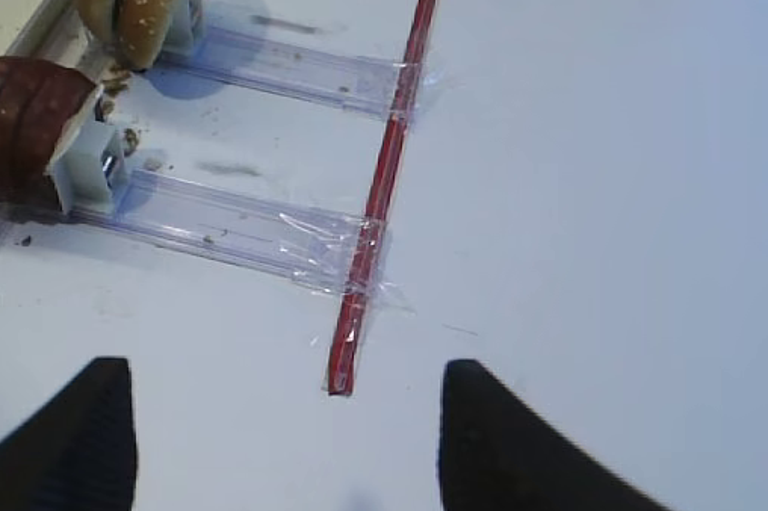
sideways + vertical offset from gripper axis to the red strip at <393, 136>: right: 2.1 inches, down: 1.2 inches
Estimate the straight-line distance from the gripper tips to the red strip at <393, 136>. 10.0 inches
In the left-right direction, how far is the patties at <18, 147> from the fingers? left: 4.0 inches
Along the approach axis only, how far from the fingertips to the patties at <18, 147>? 6.5 inches
